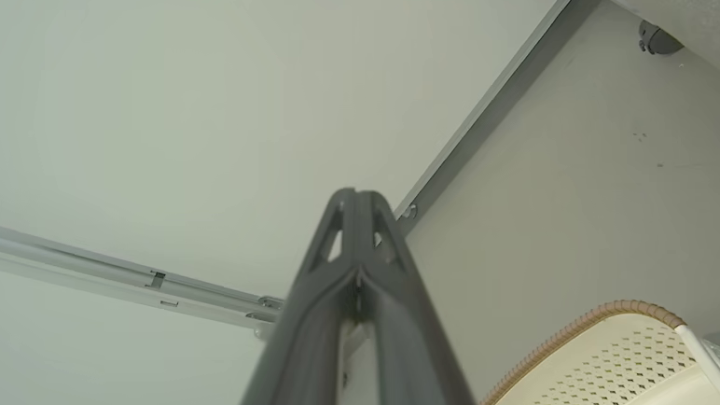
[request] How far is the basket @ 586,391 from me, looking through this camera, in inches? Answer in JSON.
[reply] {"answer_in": 19.6}
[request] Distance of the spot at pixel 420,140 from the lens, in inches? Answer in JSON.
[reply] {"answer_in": 34.9}
